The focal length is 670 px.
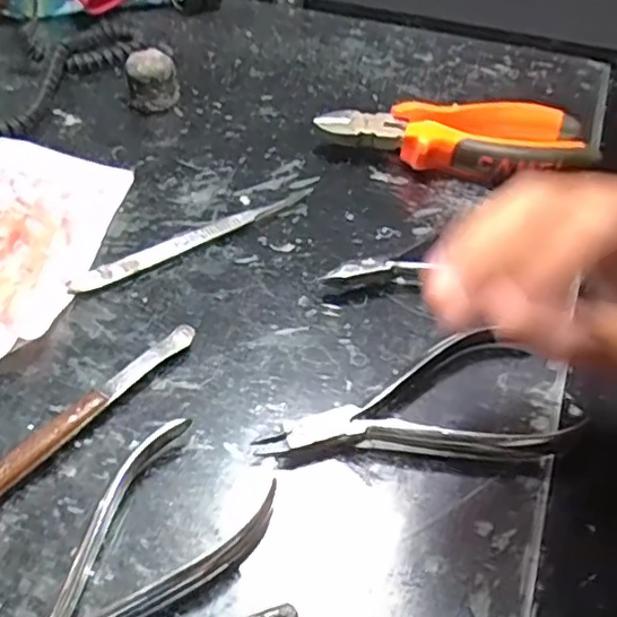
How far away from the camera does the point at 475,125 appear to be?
15.55 inches

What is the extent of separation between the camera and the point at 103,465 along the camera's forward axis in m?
0.248

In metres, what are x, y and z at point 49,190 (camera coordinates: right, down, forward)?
(-0.140, -0.064, 0.359)

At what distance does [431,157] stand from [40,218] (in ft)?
0.691

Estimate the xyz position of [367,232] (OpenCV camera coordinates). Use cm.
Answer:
(3.0, -3.9, 34.7)

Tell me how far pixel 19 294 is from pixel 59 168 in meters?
0.092

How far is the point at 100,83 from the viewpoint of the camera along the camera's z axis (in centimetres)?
45.8

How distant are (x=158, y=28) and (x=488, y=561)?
17.74 inches

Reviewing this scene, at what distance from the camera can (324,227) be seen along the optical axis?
13.72 inches

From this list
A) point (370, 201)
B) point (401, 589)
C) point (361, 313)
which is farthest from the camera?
point (370, 201)

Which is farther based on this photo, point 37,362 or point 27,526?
point 37,362

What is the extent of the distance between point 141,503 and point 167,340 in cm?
7.4

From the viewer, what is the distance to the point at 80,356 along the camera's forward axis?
285mm

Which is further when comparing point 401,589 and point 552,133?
point 552,133

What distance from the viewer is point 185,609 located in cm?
21.1

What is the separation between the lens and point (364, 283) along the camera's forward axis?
1.022 ft

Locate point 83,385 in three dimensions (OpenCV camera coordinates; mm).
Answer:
(-93, 32, 274)

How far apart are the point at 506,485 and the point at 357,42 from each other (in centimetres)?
36.7

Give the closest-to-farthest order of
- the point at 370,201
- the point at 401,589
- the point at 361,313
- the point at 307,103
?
the point at 401,589, the point at 361,313, the point at 370,201, the point at 307,103

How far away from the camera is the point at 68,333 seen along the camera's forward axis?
29.3 centimetres

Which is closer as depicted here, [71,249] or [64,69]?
[71,249]

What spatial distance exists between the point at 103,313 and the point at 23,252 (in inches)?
2.30

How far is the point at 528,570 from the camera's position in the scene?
0.227 meters
